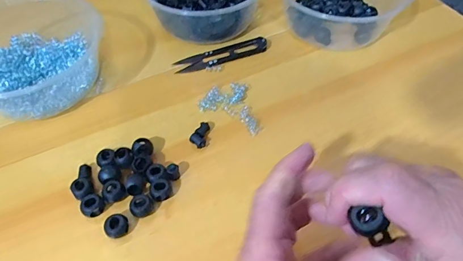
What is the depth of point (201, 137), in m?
0.315
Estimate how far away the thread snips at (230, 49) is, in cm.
38.0
